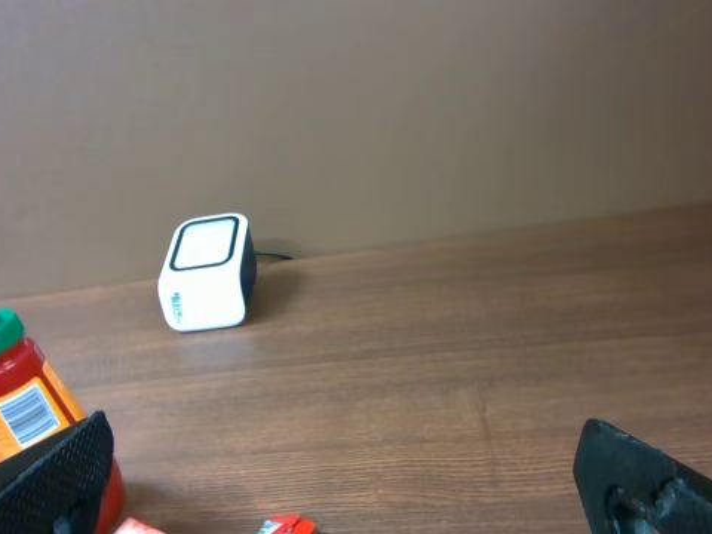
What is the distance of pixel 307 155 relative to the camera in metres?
0.58

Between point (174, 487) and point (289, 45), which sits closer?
point (174, 487)

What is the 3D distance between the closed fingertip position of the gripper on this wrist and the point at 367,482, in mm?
238

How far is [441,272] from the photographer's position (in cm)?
55.2

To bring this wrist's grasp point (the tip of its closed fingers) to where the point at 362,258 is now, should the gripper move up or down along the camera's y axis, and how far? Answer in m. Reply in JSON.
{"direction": "up", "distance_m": 0.045}

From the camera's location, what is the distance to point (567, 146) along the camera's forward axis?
0.58 meters

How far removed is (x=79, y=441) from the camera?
83 mm

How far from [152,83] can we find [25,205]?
24.6 cm

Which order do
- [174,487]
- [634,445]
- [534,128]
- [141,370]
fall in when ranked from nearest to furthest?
[634,445] → [174,487] → [141,370] → [534,128]

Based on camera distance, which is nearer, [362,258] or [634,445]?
[634,445]

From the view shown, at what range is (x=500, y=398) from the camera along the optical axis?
0.36 metres

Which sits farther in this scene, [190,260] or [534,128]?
[534,128]

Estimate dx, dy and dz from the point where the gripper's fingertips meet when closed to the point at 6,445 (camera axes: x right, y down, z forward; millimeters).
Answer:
(-186, 62, 158)

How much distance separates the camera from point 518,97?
553 millimetres

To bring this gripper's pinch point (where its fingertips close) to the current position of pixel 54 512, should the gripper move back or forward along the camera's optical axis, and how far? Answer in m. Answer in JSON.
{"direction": "back", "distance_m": 0.018}

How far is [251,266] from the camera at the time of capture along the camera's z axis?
0.55 m

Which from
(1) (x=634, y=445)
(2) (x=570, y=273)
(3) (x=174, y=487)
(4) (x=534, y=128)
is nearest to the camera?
(1) (x=634, y=445)

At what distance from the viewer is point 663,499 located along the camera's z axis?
0.07 m

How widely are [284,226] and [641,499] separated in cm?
57.7

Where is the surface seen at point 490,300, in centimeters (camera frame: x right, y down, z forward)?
(13.3, 3.3, 48.2)

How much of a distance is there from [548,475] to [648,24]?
1.602ft

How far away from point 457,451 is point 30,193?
606 mm

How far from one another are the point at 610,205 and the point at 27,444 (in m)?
0.64

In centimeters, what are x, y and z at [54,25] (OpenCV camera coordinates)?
(-33.2, -26.6, 51.5)

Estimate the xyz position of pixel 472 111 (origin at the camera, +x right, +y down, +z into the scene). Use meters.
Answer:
(0.135, -0.180, 0.561)

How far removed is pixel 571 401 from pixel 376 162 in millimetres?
355

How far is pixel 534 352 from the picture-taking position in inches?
15.79
